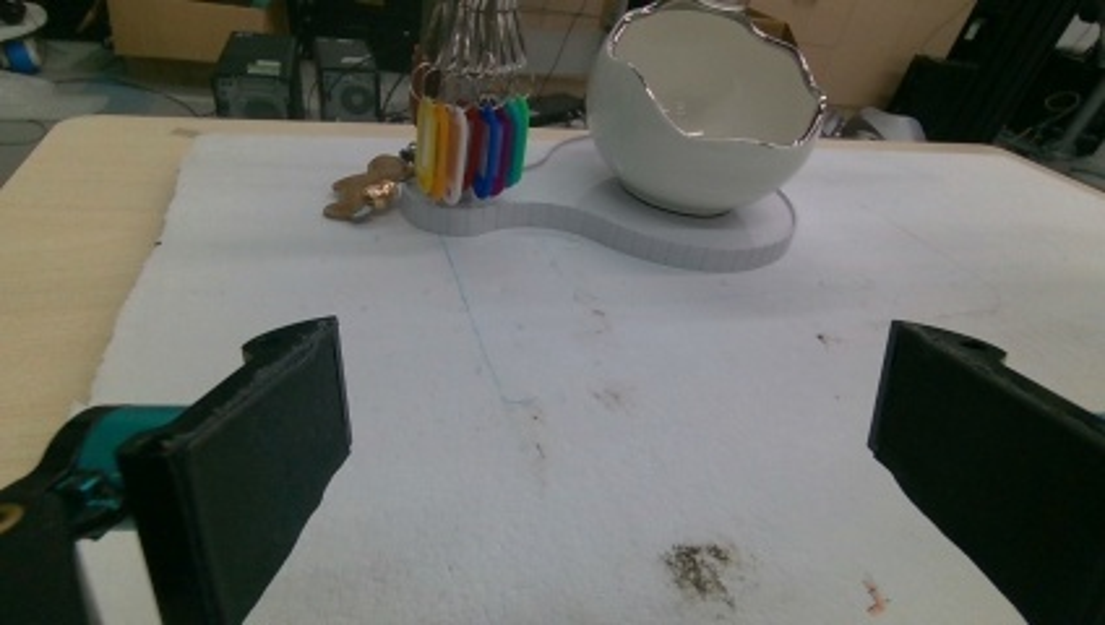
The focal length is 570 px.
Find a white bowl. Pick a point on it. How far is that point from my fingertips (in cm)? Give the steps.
Where the fingertips would meet: at (604, 343), depth ≈ 11.2 cm
White bowl: at (704, 95), depth ≈ 37.3 cm
Forward = object depth - fingertip depth = 37.3 - 11.2 = 26.1 cm
Right of the fingertips ≈ 9.2 cm
Down from the fingertips ≈ -14.9 cm
Total distance = √(forward² + right² + down²) = √(26.1² + 9.2² + (-14.9)²) = 31.4 cm
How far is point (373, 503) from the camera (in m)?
0.171
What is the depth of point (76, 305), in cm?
24.5
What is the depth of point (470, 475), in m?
0.184
